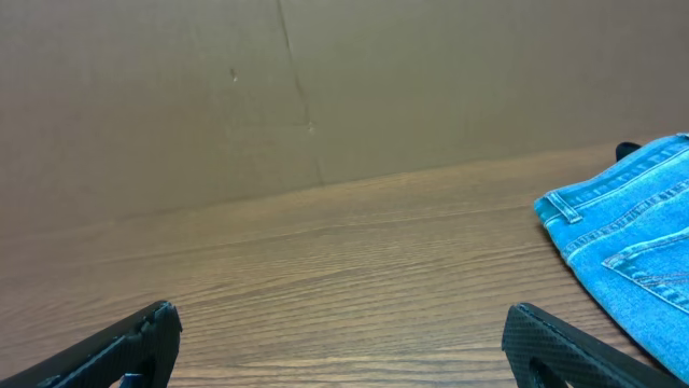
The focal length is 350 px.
How much approach distance remains between the fingertips and the blue jeans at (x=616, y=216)? (Unit: m) Just the number. 0.229
Find the left/right offset of the blue jeans relative to the tips of the gripper. (Unit: m) Just the number. Use signs: + is left. -0.268
